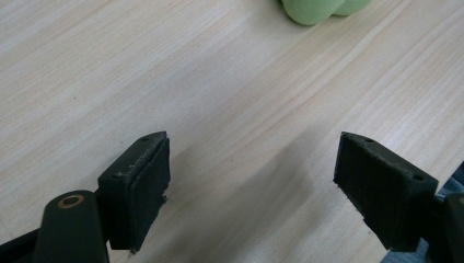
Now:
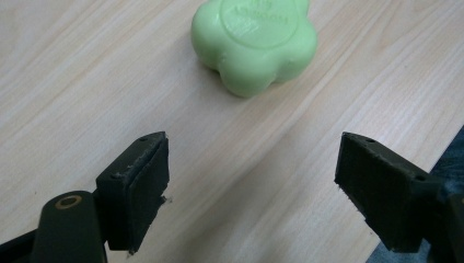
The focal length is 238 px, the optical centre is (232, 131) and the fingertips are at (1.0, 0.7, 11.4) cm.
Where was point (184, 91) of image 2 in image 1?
[239, 15]
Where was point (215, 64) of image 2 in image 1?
out of view
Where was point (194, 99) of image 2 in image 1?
[250, 23]
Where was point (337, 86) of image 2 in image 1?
[397, 29]
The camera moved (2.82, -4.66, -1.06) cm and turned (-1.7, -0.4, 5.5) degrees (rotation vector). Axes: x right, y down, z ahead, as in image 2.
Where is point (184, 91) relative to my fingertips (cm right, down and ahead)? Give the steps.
Match in image 1: (239, 15)
Lens distortion: small
Corrected for the turn = (239, 15) rotated by (1.7, 0.4, -5.5) degrees = (229, 6)
Shift in y = 6 - 91 = -85 px
Pixels from centre = 6 - 131 = -125 px
Depth = (focal length * move down - pixels from centre * move ahead) / shift = (238 * (-4.66) - (-125) * (-1.06)) / (-85) = (-1109.08 - 132.5) / (-85) = -1241.58 / (-85) = 14.6 cm
Right of the camera = (x - centre x) * depth / focal length = (184 - 232) * 14.6 / 238 = -2.9 cm
Down from the camera = (y - centre y) * depth / focal length = (91 - 131) * 14.6 / 238 = -2.5 cm
From the fingertips = (right, down, depth) - fingertips = (-2.9, -2.5, 14.6) - (1.0, 0.7, 11.4) = (-3.9, -3.2, 3.2) cm
Would the fingertips close on that exact spot? no
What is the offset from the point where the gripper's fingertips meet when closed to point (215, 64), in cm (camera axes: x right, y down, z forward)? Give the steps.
Match in image 1: out of view, so can't triangulate
Estimated depth ≈ 12.4 cm
Right of the camera = (x - centre x) * depth / focal length = (215 - 232) * 12.4 / 238 = -0.9 cm
Down from the camera = (y - centre y) * depth / focal length = (64 - 131) * 12.4 / 238 = -3.5 cm
From the fingertips = (right, down, depth) - fingertips = (-0.9, -3.5, 12.4) - (1.0, 0.7, 11.4) = (-1.9, -4.2, 1.0) cm
Would the fingertips close on that exact spot? no
